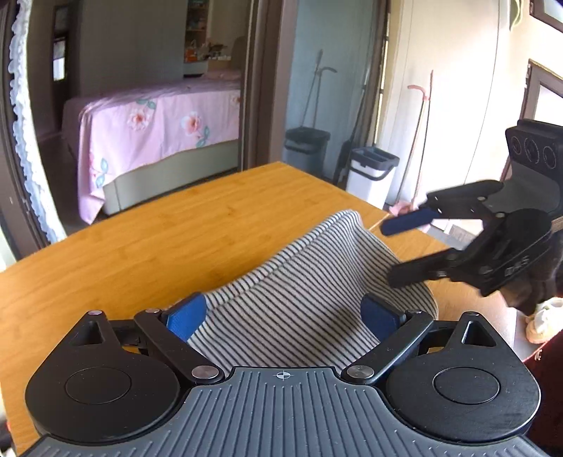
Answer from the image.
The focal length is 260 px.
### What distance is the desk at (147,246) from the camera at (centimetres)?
Approximately 30.0 cm

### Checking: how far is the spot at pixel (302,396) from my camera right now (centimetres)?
Approximately 5.1 cm

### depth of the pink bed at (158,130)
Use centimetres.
Approximately 106.4 cm

